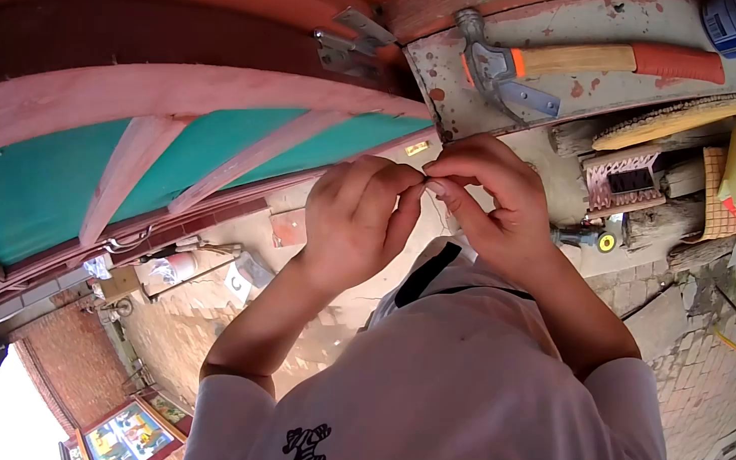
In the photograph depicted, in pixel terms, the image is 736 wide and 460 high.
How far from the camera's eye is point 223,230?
2.173 m

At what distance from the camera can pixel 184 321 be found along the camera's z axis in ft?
14.135

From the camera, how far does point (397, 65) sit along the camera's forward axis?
29.8 cm

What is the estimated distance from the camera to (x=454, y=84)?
260mm

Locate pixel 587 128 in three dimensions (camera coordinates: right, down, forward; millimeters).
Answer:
(819, -369, 881)

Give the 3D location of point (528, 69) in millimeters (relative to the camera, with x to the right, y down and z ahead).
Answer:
(133, -130, 202)

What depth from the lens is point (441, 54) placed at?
0.835 ft

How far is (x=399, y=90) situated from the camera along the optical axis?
304 millimetres

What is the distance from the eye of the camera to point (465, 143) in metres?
0.205

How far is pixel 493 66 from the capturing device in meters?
0.210

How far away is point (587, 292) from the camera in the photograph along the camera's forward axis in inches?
9.51
